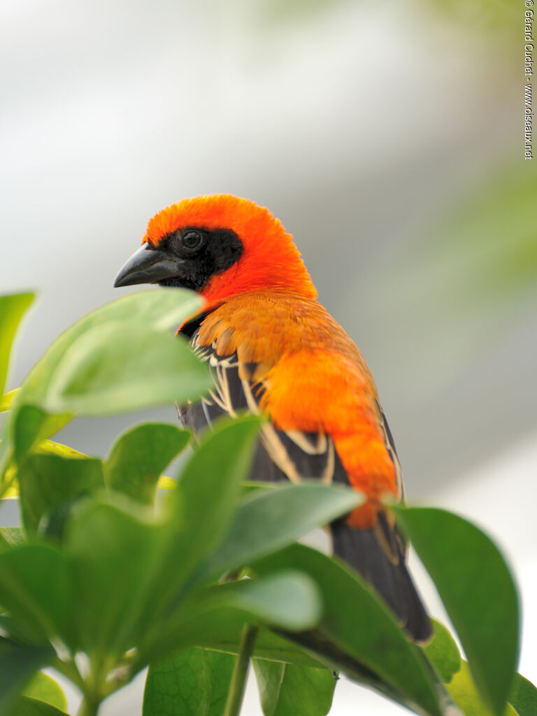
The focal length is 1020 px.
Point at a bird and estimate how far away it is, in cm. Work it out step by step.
Pixel: (282, 373)
Opposite edges: (182, 201), (429, 634)
Size in the image = √((429 - 182)² + (634 - 201)²) = 498 px
Real size ≈ 11.0 cm
Depth = focal length × real size / size in the image = 1020 × 11.0 / 498 = 22.5 cm
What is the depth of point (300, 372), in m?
0.214
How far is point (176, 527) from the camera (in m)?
0.116
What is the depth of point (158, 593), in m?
0.119
